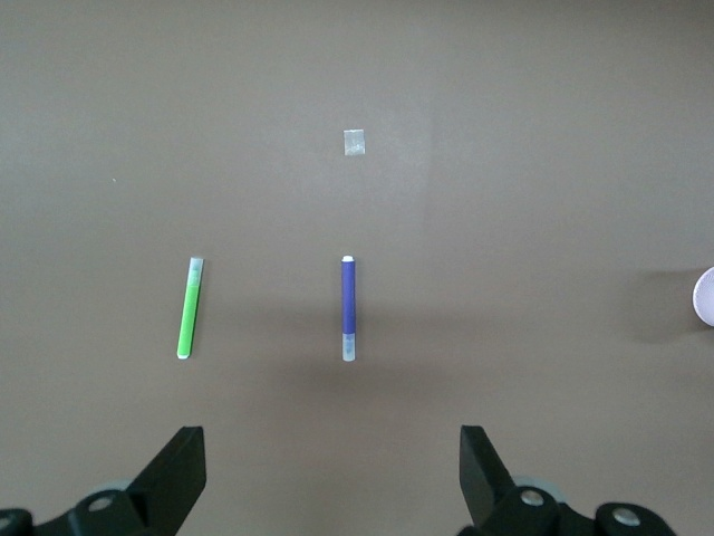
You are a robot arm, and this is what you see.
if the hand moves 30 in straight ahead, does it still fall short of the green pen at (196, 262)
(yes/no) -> no
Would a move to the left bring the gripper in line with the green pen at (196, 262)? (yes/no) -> yes
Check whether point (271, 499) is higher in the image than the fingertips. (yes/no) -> no
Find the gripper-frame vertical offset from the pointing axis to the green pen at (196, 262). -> 1.6 in up
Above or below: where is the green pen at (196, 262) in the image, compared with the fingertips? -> above
